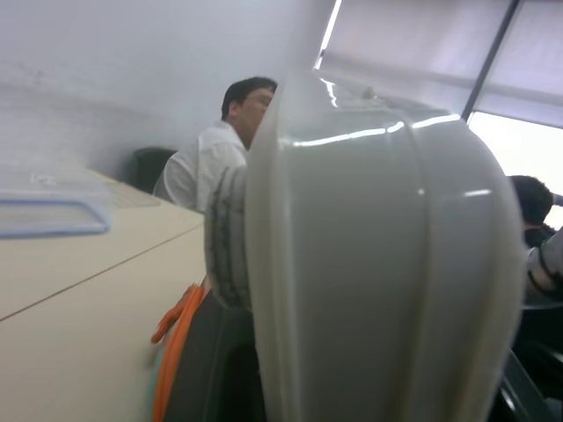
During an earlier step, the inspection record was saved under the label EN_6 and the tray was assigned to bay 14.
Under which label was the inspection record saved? The inspection record was saved under the label EN_6.
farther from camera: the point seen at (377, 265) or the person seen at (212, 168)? The person
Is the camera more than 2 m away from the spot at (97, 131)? No
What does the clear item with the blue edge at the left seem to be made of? Transparent plastic
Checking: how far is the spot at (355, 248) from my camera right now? About 0.054 m
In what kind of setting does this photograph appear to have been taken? It appears to have been taken in an indoor room with pale tables, such as an office or workroom.
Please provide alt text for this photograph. A glossy, pale rounded object fills the foreground, with a man in a white shirt and a pale tabletop behind it.
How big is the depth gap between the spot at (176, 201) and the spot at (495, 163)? About 0.867 m
